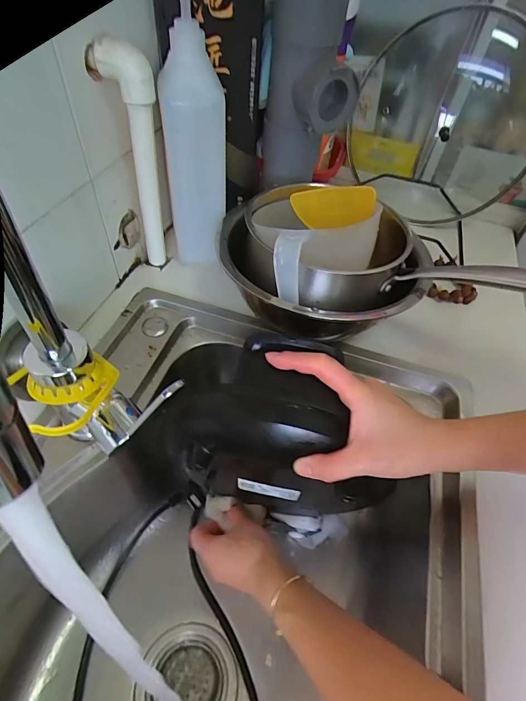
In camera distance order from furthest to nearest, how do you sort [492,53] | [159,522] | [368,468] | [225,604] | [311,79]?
[492,53] > [159,522] > [225,604] > [311,79] > [368,468]

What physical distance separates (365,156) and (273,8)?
0.256 meters

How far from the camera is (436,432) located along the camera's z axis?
30.4 cm

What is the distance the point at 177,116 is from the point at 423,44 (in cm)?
41.3

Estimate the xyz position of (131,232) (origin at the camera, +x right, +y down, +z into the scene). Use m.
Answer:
(-0.179, -0.161, 0.513)

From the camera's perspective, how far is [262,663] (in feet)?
1.399

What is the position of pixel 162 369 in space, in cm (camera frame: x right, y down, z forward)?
(-11.9, 2.3, 44.7)

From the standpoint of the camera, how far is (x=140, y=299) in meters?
0.488

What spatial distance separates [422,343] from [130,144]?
433 mm

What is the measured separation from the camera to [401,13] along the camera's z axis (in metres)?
0.587

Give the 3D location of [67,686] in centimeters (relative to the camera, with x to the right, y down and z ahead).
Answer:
(-20.8, 35.7, 40.1)

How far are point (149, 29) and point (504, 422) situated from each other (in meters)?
0.571

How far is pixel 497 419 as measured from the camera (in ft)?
1.018

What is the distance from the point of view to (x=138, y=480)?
18.84 inches

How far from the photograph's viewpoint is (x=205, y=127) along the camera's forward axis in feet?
1.367

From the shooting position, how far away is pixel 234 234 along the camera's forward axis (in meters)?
0.521

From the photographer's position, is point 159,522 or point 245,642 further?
point 159,522

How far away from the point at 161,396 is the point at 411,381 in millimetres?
300

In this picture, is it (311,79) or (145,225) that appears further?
(145,225)

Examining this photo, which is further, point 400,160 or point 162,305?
point 400,160

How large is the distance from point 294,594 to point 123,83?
49.5 cm

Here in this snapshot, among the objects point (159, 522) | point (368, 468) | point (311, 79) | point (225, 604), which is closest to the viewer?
point (368, 468)

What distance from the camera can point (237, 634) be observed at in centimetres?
44.3
